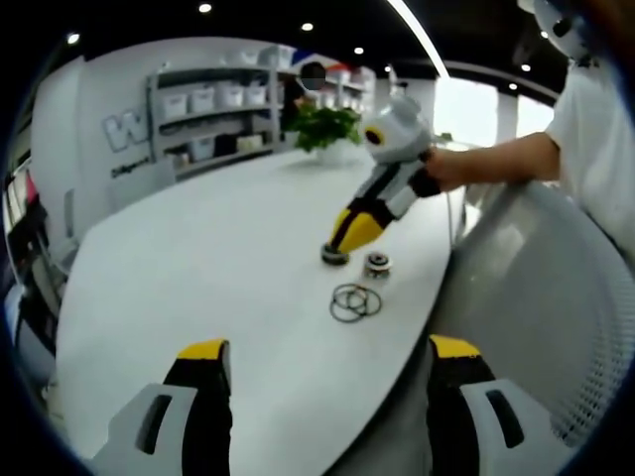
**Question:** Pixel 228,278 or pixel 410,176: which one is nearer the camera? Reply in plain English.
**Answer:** Pixel 228,278 and pixel 410,176 differ in depth, and the closer of them is pixel 410,176.

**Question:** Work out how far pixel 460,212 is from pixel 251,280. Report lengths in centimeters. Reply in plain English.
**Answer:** Pixel 460,212 and pixel 251,280 are 53.9 cm apart.

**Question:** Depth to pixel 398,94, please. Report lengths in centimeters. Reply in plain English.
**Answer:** Pixel 398,94 appears at a camera distance of 18.0 cm.

